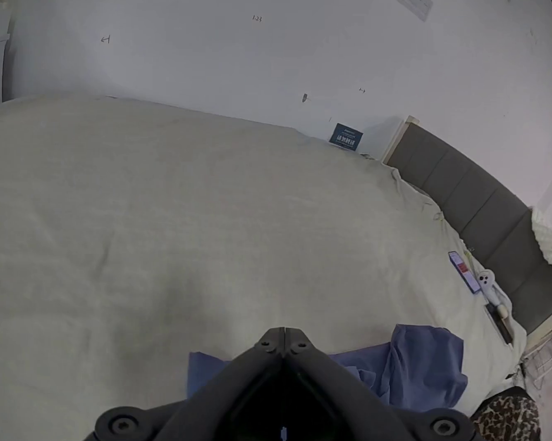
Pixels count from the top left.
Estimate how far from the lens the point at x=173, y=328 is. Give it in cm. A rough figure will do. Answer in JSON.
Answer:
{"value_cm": 23}
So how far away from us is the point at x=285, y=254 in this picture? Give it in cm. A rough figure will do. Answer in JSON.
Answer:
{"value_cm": 40}
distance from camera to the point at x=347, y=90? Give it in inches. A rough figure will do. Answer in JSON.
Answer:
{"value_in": 40}
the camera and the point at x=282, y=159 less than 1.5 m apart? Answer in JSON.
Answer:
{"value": true}
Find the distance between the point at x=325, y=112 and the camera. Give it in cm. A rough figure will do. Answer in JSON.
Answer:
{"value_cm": 109}
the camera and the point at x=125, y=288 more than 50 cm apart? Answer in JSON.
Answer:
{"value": false}
